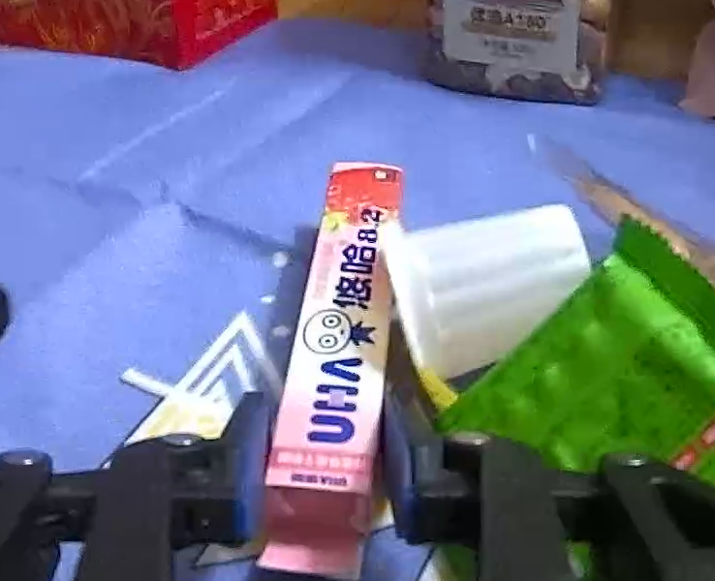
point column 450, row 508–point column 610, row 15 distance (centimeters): 29
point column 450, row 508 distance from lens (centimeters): 10
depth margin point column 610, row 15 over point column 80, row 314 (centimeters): 10
